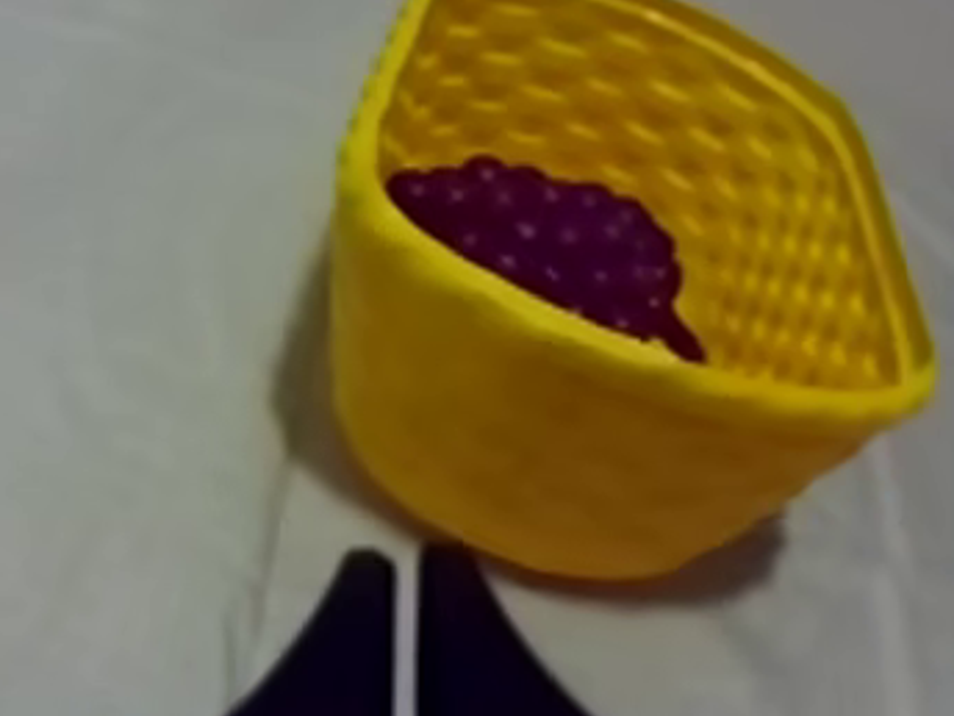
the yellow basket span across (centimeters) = 15.5
